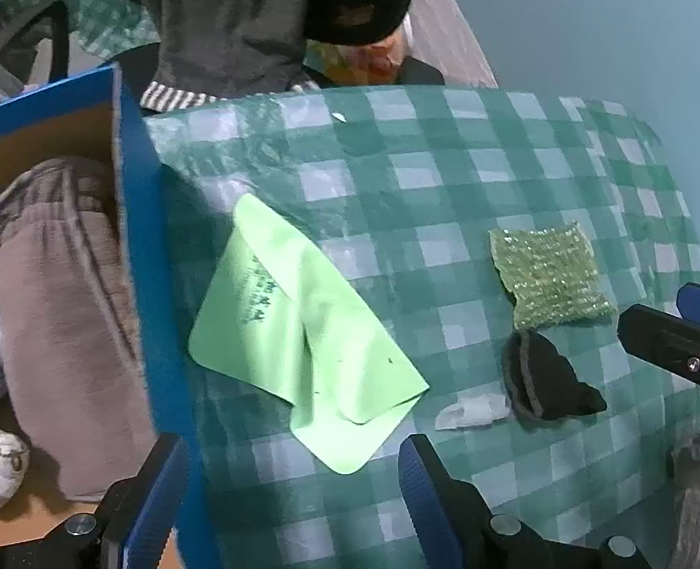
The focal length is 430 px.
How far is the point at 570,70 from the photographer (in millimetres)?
527

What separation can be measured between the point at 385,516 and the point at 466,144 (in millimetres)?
284

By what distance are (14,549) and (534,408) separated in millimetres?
273

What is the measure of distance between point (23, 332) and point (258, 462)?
0.162 meters

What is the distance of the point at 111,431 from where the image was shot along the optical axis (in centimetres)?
19.9

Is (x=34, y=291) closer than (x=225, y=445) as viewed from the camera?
Yes

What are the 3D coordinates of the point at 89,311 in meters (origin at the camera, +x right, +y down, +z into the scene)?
(-0.144, 0.012, 0.205)

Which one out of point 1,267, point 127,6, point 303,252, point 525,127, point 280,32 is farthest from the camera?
point 127,6

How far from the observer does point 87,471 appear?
0.195m

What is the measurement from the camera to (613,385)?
0.994 ft

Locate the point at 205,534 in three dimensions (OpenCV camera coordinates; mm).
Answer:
(-76, 136, 194)

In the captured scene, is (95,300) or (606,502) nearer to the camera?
(95,300)

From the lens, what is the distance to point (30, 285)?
7.31 inches

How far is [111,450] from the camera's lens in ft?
0.650

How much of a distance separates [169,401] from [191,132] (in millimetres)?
201

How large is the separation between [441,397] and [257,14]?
1.662ft

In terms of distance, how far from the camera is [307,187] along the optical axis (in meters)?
0.290

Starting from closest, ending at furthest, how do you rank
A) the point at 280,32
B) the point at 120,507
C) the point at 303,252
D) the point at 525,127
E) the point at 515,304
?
the point at 120,507 < the point at 303,252 < the point at 515,304 < the point at 525,127 < the point at 280,32

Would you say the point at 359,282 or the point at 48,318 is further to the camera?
the point at 359,282

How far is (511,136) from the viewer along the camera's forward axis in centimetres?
33.8

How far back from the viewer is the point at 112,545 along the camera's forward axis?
59 millimetres

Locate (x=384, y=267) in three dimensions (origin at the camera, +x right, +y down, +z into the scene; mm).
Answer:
(23, -12, 287)

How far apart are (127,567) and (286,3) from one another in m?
0.568
